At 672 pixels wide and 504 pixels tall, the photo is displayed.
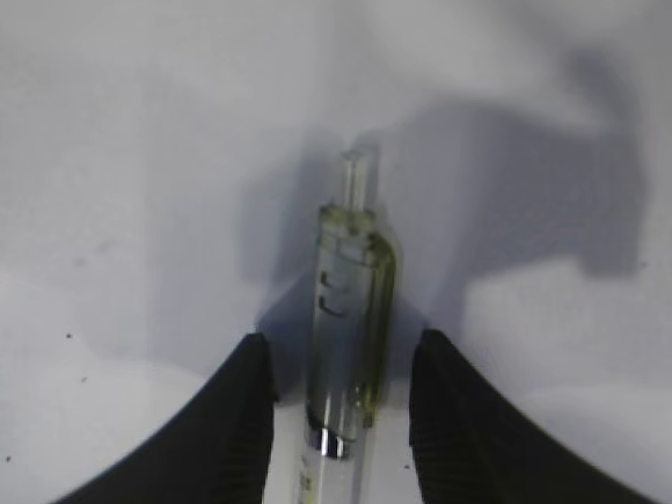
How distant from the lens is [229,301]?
4.71 inches

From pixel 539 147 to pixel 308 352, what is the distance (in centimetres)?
6.0

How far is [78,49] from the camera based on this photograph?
0.341 ft

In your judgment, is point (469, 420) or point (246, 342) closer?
point (469, 420)

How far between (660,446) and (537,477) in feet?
0.244

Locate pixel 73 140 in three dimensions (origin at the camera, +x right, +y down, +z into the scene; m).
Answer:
(-0.050, -0.021, 0.110)

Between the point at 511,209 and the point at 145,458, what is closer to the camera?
the point at 145,458

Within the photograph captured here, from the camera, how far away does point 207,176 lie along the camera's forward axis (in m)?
0.111

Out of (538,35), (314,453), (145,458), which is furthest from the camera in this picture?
(314,453)

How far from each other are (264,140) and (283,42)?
0.018m

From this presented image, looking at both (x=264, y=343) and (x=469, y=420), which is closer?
(x=469, y=420)

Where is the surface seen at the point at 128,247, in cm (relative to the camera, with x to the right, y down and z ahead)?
(-4.2, -0.1, 11.7)

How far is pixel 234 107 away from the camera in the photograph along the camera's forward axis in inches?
4.16

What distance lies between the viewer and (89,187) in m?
0.113

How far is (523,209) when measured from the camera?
4.30 inches

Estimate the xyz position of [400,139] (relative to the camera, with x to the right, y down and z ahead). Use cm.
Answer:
(1.2, -2.1, 10.6)

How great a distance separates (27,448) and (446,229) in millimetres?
109

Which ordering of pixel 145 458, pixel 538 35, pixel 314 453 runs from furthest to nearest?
1. pixel 314 453
2. pixel 538 35
3. pixel 145 458

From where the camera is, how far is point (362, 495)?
0.135 meters

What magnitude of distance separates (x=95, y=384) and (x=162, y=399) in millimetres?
15

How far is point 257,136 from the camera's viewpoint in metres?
0.107

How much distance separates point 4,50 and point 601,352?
0.428 ft

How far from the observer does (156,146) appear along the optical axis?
0.109m
